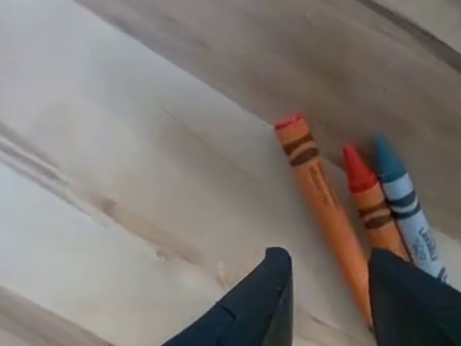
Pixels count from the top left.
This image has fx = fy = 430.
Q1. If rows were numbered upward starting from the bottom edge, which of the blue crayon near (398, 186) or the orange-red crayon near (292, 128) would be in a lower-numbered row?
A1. the blue crayon

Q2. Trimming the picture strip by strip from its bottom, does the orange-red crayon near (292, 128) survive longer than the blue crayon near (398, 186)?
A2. yes

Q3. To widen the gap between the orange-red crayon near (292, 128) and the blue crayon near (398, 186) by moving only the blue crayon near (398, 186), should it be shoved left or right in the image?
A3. right

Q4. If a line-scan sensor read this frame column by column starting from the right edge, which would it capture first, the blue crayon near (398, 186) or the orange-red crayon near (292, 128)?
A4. the blue crayon

